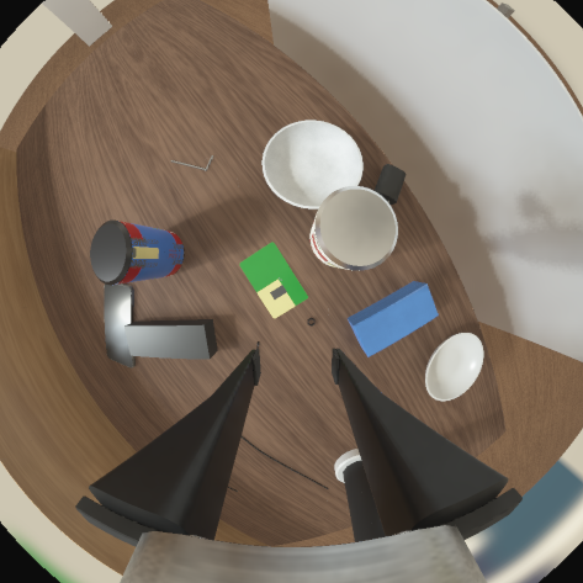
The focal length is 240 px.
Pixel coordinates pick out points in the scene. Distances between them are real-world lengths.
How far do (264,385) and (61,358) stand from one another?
477 millimetres

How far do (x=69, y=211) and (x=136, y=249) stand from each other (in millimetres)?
327

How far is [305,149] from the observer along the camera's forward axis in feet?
0.909

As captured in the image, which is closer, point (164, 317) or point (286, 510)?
point (164, 317)

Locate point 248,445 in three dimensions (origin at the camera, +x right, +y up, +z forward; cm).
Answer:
(-7.5, -26.3, 34.2)

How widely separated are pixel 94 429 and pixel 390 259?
25.45 inches

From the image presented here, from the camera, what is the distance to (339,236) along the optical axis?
0.188 m

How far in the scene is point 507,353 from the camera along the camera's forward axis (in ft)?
3.303

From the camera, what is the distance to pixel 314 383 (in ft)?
1.055

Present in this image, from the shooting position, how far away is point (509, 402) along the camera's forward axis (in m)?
1.052

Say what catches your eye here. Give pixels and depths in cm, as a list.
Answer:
- charger [390, 183]: 25.8 cm
- block [393, 317]: 26.3 cm
- card [274, 280]: 30.4 cm
- can [354, 229]: 18.6 cm
- bowl [311, 163]: 27.9 cm

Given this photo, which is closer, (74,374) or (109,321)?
(109,321)

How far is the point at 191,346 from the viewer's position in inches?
11.30

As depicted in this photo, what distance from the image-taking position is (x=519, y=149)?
23.8 centimetres

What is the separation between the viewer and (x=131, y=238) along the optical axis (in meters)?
0.188

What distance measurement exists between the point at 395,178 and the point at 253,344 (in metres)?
0.289

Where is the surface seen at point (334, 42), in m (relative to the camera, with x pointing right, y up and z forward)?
(0.120, 0.743, 0.418)
